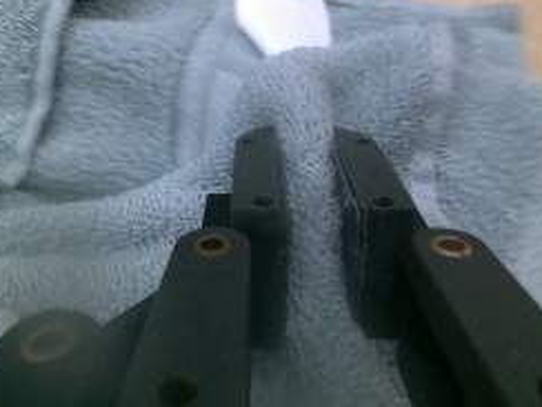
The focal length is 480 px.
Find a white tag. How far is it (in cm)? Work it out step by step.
Pixel: (280, 12)
Edge pixels: (236, 13), (327, 13)
Size in pixels = 327 − 236 = 91 px
Actual size ≈ 3.2 cm
Distance from the camera = focal length × actual size ÷ size in pixels = 480 × 3.2 ÷ 91 = 16.9 cm
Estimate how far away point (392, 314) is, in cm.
7.9
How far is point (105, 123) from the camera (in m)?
0.14
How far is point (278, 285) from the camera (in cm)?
7.7
